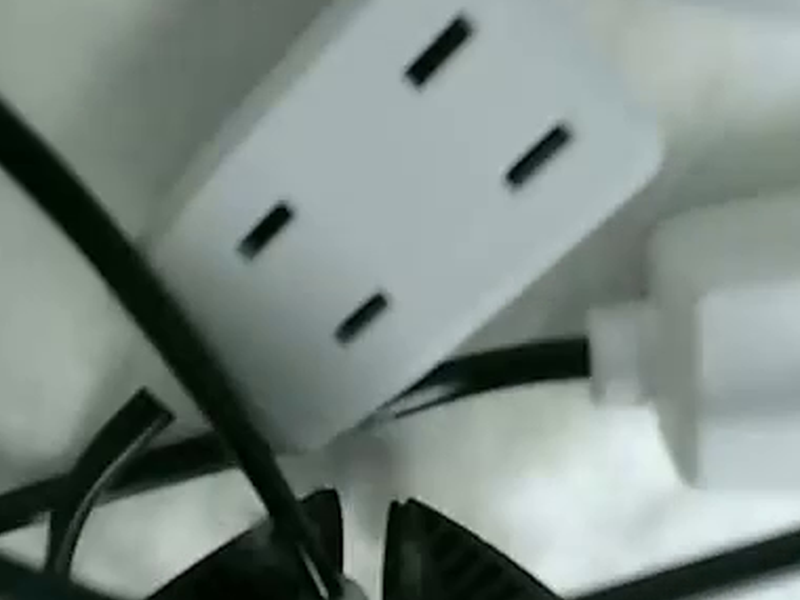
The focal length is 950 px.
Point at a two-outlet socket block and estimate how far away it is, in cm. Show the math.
Location: (398, 167)
Edge pixels: (202, 334), (570, 15)
Span in the image = sqrt((570 - 202)^2 + (334 - 15)^2) = 487 px
Physical span ≈ 4.7 cm
Distance = focal length * physical span / span in the image = 950 * 4.7 / 487 = 9.2 cm
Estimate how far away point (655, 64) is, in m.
0.107
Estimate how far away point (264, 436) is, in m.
0.105
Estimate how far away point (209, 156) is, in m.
0.094
